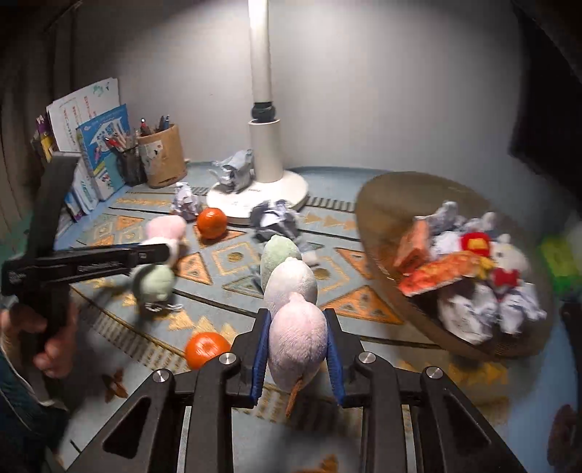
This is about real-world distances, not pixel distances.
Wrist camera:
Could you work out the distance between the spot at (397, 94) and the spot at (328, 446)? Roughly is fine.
445 millimetres
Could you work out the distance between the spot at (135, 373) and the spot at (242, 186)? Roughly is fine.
292 millimetres
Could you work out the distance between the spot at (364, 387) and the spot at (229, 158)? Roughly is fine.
332 millimetres
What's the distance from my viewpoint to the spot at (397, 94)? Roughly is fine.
259 millimetres
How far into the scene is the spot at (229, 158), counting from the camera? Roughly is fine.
306 millimetres
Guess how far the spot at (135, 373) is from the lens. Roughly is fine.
152 millimetres
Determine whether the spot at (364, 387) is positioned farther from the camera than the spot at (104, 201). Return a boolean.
False
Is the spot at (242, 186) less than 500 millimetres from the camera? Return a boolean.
True
